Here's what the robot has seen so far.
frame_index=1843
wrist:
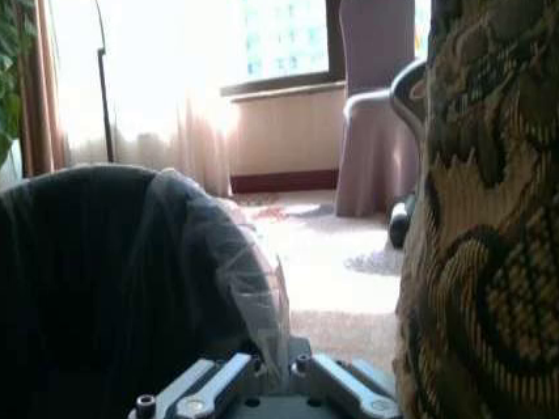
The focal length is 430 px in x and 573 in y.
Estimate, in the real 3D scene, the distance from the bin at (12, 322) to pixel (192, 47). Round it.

9 feet.

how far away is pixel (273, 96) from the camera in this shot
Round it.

9 feet.

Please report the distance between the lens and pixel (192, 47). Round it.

9 feet.

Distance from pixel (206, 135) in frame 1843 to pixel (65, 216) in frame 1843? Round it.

8 feet.

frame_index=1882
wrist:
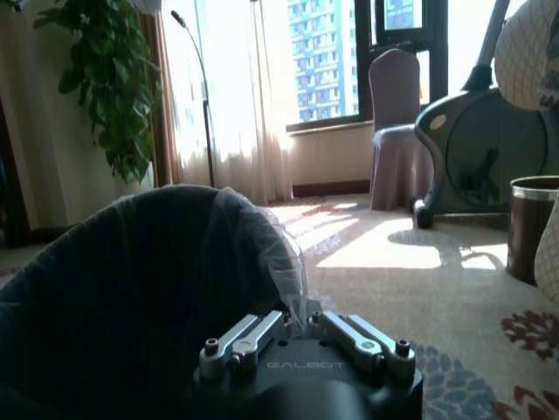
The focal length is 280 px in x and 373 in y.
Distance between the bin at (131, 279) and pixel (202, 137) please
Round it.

10 feet.

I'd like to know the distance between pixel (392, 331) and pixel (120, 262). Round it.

3 feet.

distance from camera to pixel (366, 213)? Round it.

7 feet.

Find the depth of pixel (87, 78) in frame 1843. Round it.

10 feet.

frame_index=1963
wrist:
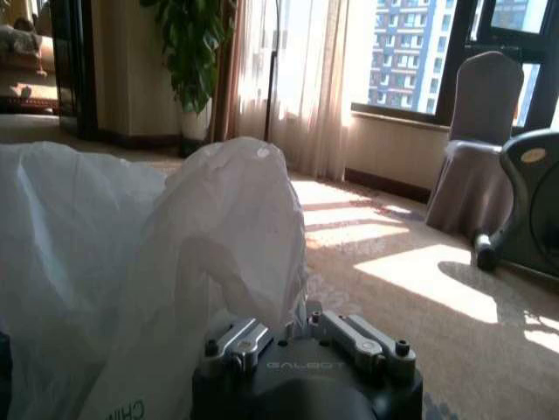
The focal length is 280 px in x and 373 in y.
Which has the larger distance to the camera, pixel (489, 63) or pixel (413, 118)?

Pixel (413, 118).

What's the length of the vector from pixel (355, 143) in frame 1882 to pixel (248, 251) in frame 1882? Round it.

8 feet.

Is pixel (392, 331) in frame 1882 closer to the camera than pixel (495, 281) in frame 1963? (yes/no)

Yes.

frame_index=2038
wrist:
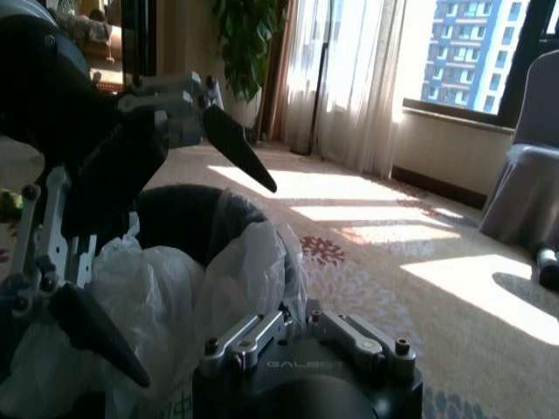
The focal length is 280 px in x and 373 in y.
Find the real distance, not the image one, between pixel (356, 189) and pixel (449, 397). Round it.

5 feet.

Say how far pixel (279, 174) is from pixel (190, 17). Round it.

5 feet.

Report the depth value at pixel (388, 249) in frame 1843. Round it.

5 feet.

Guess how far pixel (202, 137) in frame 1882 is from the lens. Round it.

10 feet.

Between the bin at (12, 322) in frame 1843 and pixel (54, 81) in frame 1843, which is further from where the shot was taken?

Pixel (54, 81) in frame 1843.

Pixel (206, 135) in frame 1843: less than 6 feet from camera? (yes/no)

No.

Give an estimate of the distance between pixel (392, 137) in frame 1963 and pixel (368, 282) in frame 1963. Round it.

5 feet.

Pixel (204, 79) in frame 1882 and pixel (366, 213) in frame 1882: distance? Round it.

6 feet.

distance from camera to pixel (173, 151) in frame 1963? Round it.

9 feet.

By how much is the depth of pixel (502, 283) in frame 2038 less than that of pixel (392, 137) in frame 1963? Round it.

4 feet.

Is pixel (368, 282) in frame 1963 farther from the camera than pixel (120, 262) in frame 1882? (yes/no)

Yes.

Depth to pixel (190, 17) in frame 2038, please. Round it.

8 feet.

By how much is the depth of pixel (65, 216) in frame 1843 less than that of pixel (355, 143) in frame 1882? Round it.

8 feet.

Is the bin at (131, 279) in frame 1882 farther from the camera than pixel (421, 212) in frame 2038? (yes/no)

No.

